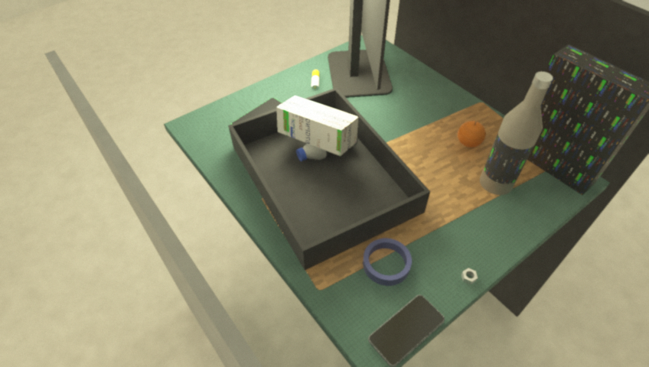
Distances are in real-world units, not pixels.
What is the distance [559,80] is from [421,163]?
342 mm

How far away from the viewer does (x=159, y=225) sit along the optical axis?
0.627 m

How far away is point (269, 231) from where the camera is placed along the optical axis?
955 millimetres

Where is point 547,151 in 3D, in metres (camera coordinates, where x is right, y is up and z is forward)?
(0.518, 0.075, 1.022)

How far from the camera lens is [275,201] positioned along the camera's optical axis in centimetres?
91.0

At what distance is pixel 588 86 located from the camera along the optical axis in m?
0.872

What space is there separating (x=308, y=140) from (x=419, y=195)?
11.35 inches

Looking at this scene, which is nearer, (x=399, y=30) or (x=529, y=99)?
(x=529, y=99)

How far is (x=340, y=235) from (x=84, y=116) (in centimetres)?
51.2

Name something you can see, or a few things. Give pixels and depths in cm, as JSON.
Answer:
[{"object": "nut", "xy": [471, 273], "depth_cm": 87.8}, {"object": "box", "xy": [586, 117], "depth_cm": 90.7}, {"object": "bottle", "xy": [515, 139], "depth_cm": 88.4}, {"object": "monitor", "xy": [374, 39], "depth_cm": 100.9}]

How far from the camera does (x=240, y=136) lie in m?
1.093

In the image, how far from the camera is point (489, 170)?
984 mm

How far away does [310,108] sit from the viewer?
3.365 feet

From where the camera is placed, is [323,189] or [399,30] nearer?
[323,189]

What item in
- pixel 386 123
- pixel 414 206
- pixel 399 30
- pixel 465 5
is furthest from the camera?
pixel 399 30

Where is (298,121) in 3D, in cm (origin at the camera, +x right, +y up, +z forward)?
(-6.1, 14.3, 101.1)

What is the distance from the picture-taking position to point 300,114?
1.002 m

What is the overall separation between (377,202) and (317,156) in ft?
0.604
